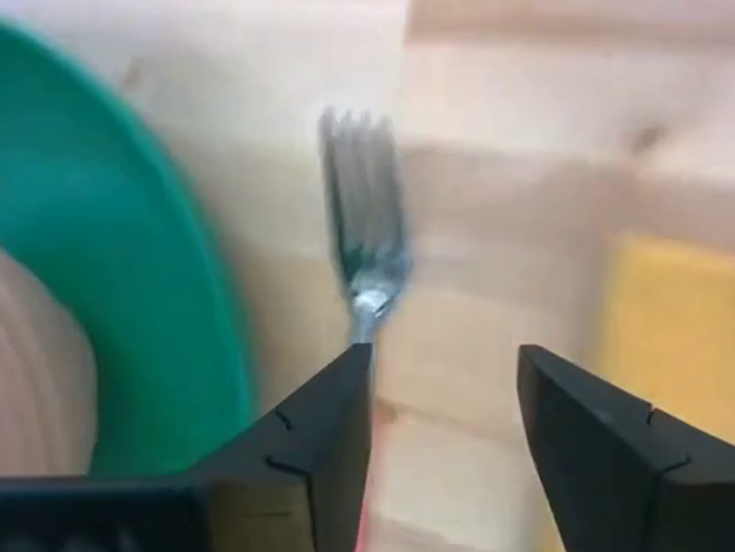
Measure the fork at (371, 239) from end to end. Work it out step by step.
True size ≈ 7.0 cm
Edges: (353, 112), (383, 322)
Apparent size = √((383 − 353)² + (322 − 112)²) = 212 px
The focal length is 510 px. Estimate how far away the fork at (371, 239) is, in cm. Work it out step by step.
Distance = focal length × true size ÷ apparent size = 510 × 7.0 ÷ 212 = 16.8 cm
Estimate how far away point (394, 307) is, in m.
0.171
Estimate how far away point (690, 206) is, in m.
0.139
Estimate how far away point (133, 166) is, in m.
0.184
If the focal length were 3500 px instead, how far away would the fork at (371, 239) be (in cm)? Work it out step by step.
Distance = focal length × true size ÷ apparent size = 3500 × 7.0 ÷ 212 = 115.6 cm
